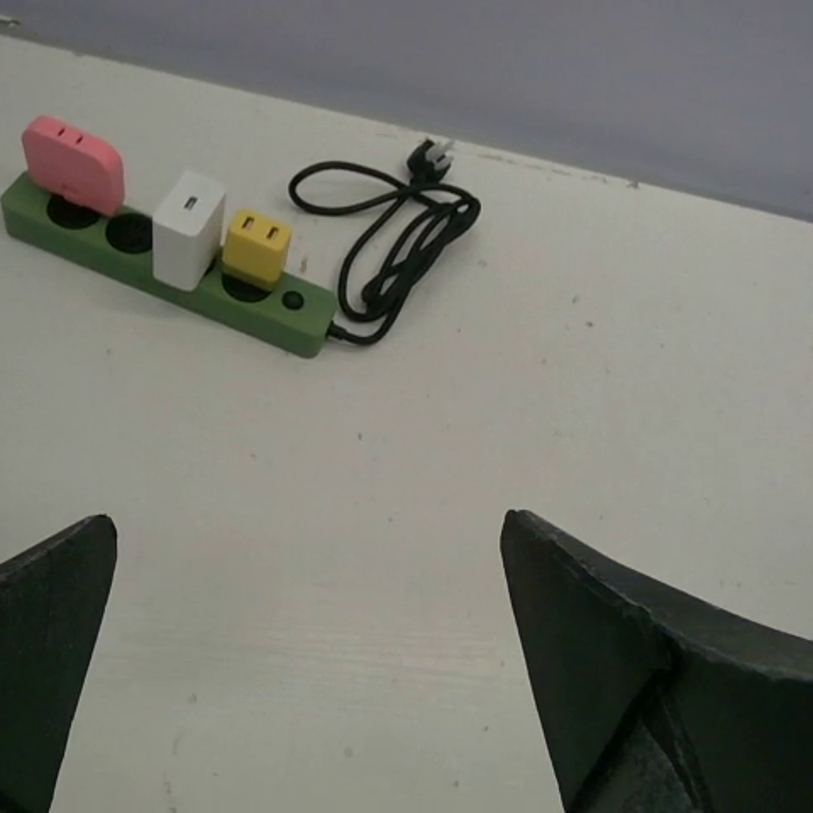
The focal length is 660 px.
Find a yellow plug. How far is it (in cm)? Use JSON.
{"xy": [258, 241], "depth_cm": 43.8}
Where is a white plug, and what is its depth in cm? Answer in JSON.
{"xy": [187, 236], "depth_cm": 41.4}
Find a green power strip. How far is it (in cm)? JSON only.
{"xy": [288, 317], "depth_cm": 47.1}
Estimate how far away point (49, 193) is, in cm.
46.9
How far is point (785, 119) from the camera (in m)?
0.668
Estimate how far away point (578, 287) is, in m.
0.597
